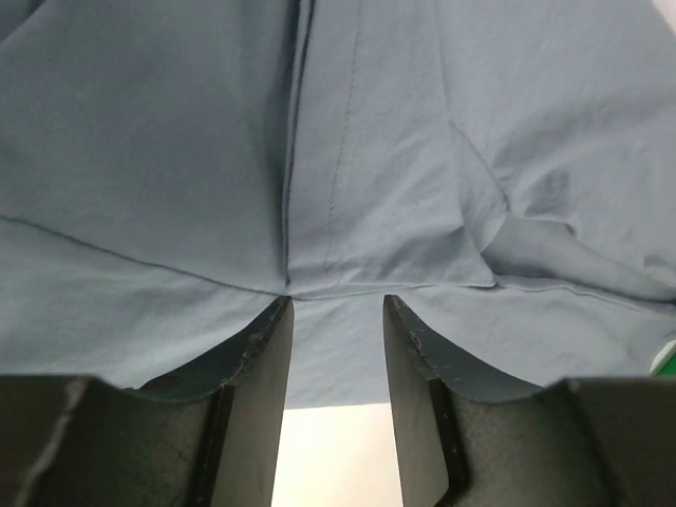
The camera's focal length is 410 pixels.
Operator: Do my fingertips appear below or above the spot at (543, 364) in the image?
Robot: above
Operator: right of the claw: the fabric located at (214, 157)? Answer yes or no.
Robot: no
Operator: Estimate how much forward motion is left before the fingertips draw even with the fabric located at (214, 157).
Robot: 3.5 cm
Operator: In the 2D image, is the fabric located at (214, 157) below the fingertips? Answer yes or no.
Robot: no
